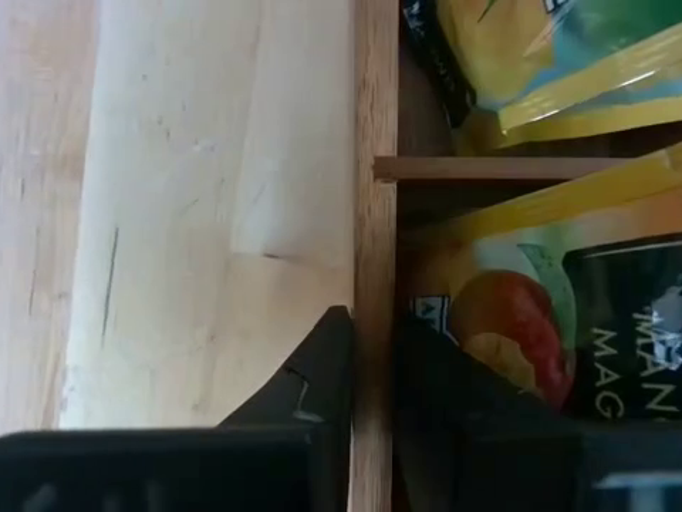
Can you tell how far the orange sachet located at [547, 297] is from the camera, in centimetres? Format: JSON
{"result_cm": 7.3}
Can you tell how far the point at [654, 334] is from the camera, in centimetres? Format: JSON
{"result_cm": 6.5}
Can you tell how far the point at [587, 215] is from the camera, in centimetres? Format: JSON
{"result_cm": 6.9}
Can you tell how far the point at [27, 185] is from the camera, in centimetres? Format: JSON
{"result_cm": 13.2}
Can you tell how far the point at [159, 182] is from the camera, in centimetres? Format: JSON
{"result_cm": 13.1}
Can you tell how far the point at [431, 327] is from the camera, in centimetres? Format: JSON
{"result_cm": 8.9}
